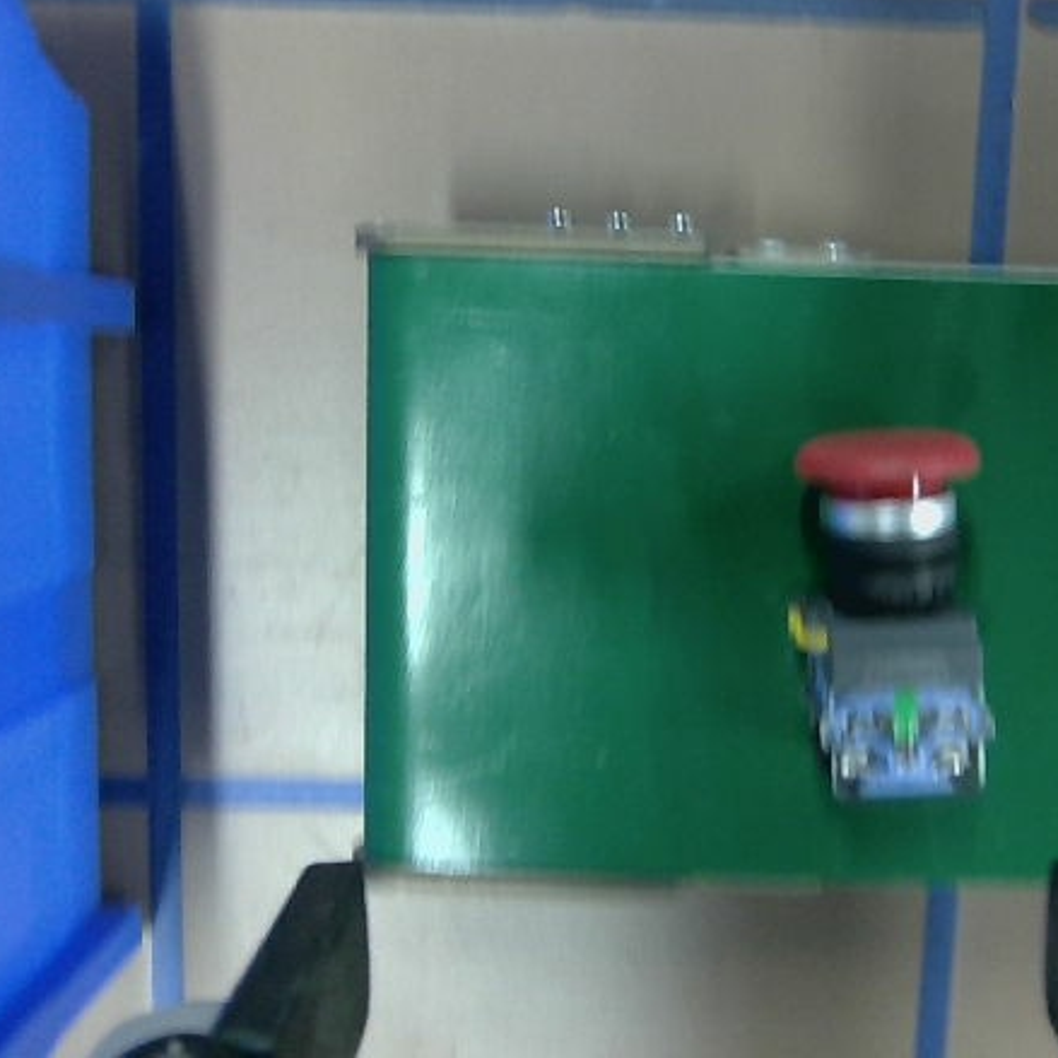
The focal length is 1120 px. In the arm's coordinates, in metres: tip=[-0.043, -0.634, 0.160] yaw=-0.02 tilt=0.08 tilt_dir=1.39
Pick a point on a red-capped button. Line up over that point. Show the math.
Red-capped button: at (904, 461)
Going straight down, the gripper lands at: (681, 706)
Offset right in the image ≈ 0.051 m
Offset up in the image ≈ 0.058 m
Image right, in the arm's axes = (cos(yaw), sin(yaw)) = (cos(-0.02), sin(-0.02)) = (1.000, -0.020)
Image up, in the arm's axes = (-sin(yaw), cos(yaw)) = (0.020, 1.000)
Move = offset right × image right + offset up × image up = 0.051 × (1.000, -0.020) + 0.058 × (0.020, 1.000) = (0.052, 0.057) m
Goal = tip + move = (-0.043, -0.634) + (0.052, 0.057) = (0.009, -0.577) m
Distance to move = √(0.052² + 0.057²) = 0.077 m
Already lined up (within 0.02 m)? 0.077 ≥ 0.02, so no
